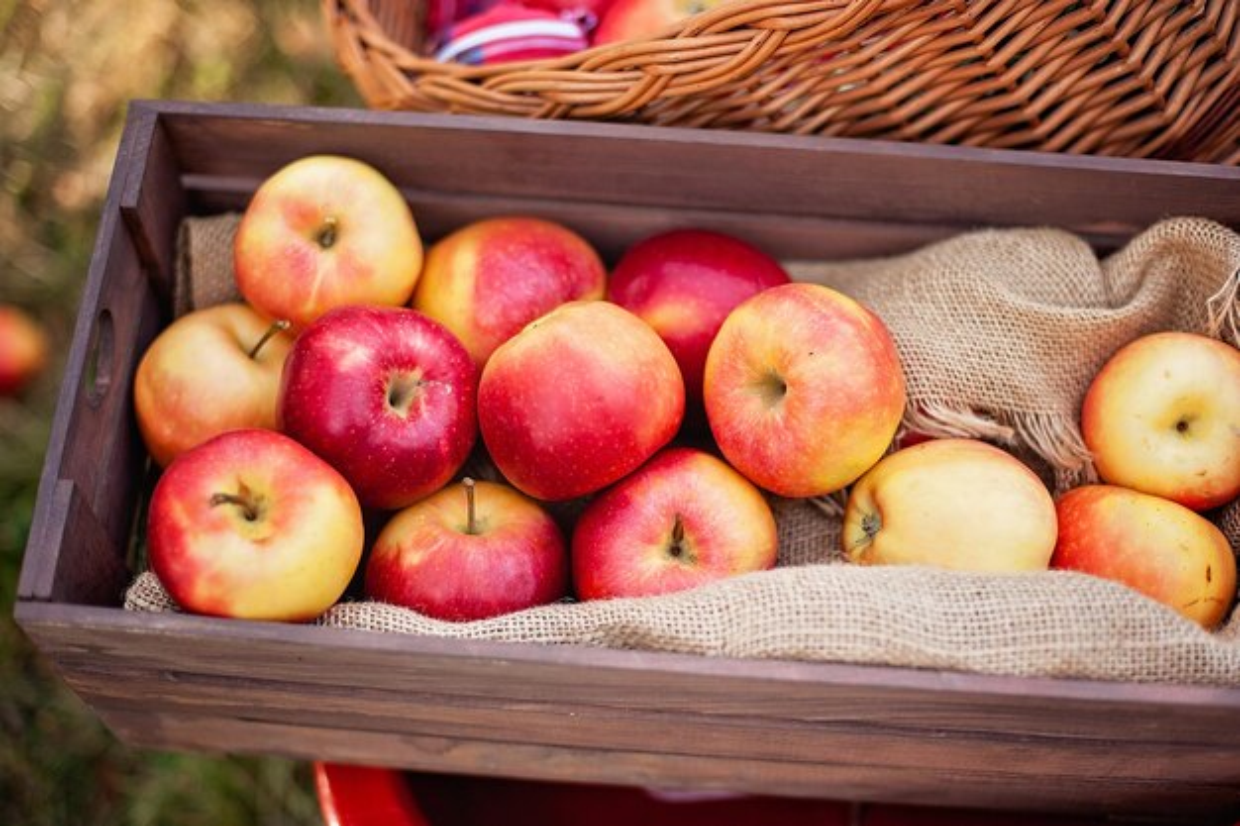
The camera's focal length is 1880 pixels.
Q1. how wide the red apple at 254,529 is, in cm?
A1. 8.0

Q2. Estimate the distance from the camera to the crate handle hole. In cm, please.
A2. 76.5

